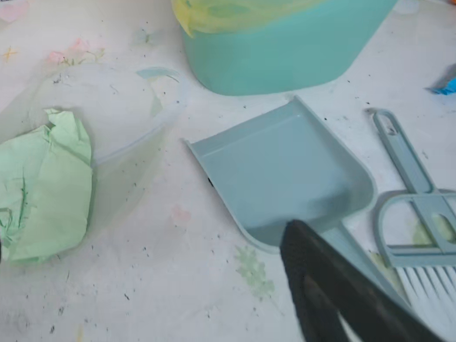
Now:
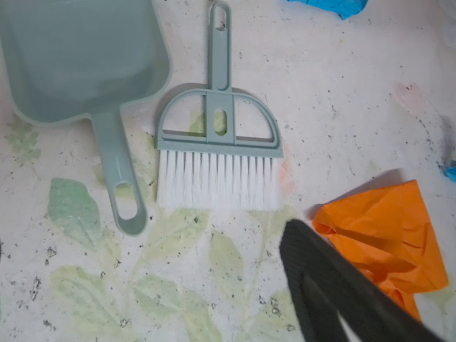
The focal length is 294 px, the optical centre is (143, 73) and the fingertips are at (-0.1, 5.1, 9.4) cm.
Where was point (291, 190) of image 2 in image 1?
out of view
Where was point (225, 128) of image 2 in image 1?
[455, 235]
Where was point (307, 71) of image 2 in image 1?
out of view
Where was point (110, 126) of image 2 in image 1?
[344, 242]
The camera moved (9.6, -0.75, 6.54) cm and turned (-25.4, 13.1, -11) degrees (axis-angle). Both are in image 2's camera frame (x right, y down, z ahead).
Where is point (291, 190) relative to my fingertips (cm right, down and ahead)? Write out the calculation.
Match in image 1: out of view, so can't triangulate
Estimated depth ≈ 24.6 cm
Right of the camera ≈ 12.4 cm
Down from the camera ≈ 9.2 cm
Offset = (right, down, depth) - fingertips = (12.4, 9.2, 24.6) - (-0.1, 5.1, 9.4) = (12.5, 4.1, 15.2) cm
Between the fingers? no
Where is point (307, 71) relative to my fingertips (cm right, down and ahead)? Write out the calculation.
Match in image 1: out of view, so can't triangulate
Estimated depth ≈ 27.8 cm
Right of the camera = (x - centre x) · depth / focal length = (307 - 143) · 27.8 / 294 = 15.5 cm
Down from the camera = (y - centre y) · depth / focal length = (71 - 73) · 27.8 / 294 = -0.2 cm
Offset = (right, down, depth) - fingertips = (15.5, -0.2, 27.8) - (-0.1, 5.1, 9.4) = (15.6, -5.3, 18.4) cm
Between the fingers? no
